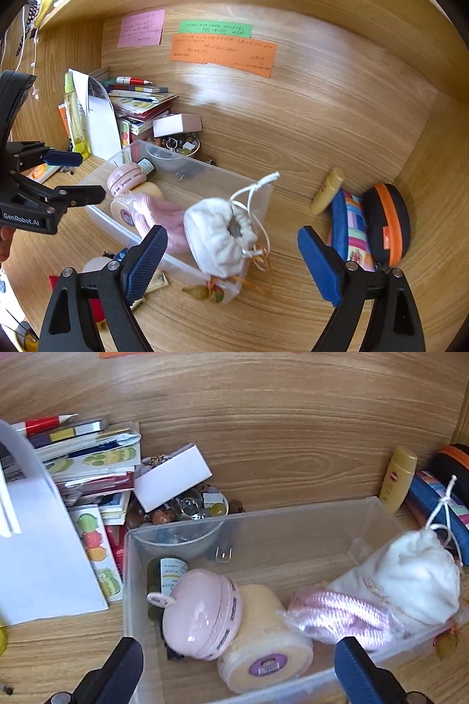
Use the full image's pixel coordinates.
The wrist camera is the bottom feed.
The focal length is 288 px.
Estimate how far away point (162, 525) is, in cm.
23.9
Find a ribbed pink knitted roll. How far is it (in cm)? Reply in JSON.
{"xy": [338, 620], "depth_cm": 16.2}
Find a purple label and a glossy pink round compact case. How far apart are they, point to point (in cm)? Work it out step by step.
Purple label: pixel (265, 662), depth ≈ 18.8 cm
Glossy pink round compact case: pixel (200, 614), depth ≈ 17.3 cm
Offset in the image plane ≈ 5.6 cm
Depth offset = 18.8 − 17.3 = 1.5 cm
Distance = √(offset in the image plane² + depth offset²) = √(5.6² + 1.5²) = 5.8 cm
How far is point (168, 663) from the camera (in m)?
0.230
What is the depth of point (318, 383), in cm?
27.9
